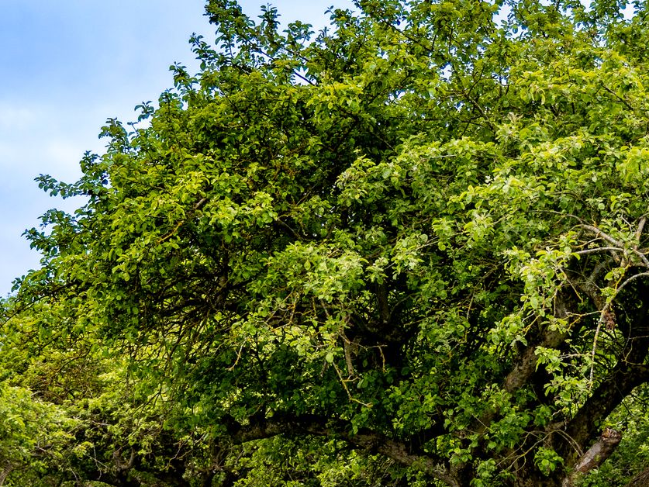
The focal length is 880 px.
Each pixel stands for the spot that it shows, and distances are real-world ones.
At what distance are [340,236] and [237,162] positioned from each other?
2383 mm

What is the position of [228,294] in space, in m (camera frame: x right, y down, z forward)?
(-1.46, 0.79, 13.61)

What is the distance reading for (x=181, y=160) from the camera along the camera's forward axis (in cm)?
1268

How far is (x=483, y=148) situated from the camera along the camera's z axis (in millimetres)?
11088

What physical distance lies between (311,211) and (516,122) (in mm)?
3077

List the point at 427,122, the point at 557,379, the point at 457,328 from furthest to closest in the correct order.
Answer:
1. the point at 427,122
2. the point at 457,328
3. the point at 557,379

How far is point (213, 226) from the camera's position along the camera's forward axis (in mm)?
11783

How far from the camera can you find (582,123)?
1155 cm

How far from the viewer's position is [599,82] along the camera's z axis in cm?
1061

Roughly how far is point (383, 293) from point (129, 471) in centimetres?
1728

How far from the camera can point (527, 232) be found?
33.6 ft

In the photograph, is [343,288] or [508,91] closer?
[343,288]

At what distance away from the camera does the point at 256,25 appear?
14365 mm

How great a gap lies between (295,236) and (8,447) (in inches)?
422

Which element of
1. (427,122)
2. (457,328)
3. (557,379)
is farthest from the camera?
(427,122)

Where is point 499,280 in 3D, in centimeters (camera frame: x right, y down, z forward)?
(243, 51, 1204)

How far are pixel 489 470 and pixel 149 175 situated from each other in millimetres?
5991

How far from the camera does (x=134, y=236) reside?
1236 cm

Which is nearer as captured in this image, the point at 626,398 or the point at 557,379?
the point at 557,379

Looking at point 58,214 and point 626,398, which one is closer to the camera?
point 58,214

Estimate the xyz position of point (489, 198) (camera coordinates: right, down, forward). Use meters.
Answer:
(1.95, -0.52, 10.29)

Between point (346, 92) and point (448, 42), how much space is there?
94.7 inches

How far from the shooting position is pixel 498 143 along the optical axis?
40.3ft
